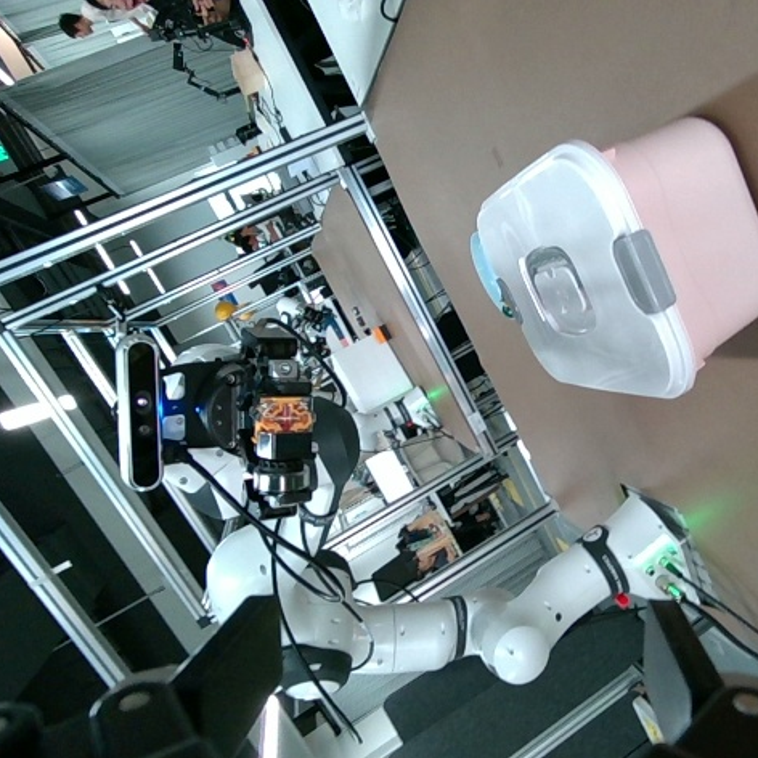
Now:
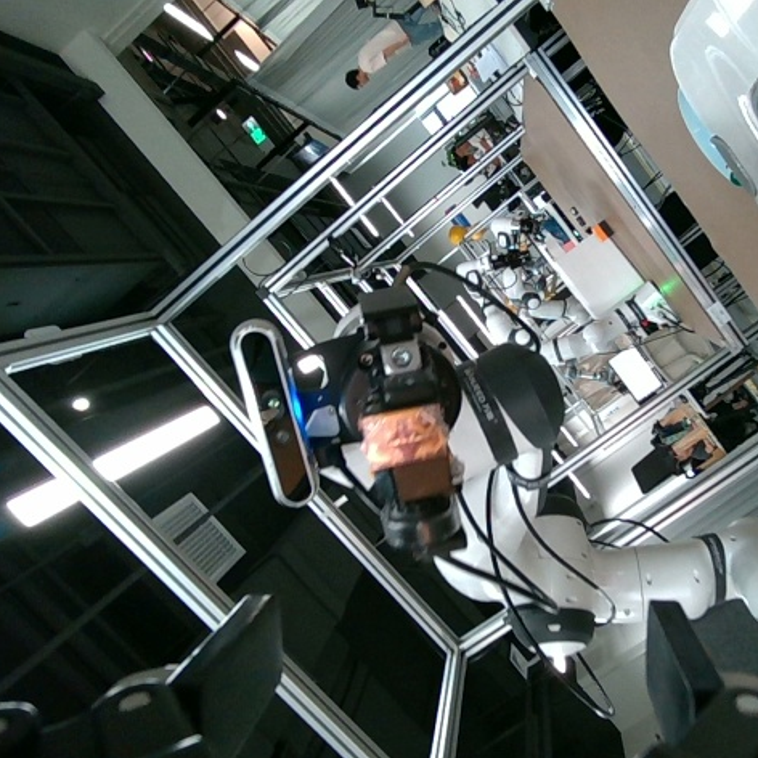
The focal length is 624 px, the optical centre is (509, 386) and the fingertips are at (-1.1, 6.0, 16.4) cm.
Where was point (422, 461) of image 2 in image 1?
[294, 433]
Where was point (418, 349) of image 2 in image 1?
[295, 365]
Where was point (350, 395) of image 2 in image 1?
[213, 403]
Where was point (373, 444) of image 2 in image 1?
[263, 417]
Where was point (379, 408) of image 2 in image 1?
[272, 394]
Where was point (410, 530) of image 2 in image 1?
[275, 480]
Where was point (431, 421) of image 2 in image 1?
[305, 408]
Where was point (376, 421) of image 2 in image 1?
[269, 402]
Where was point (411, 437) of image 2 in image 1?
[290, 416]
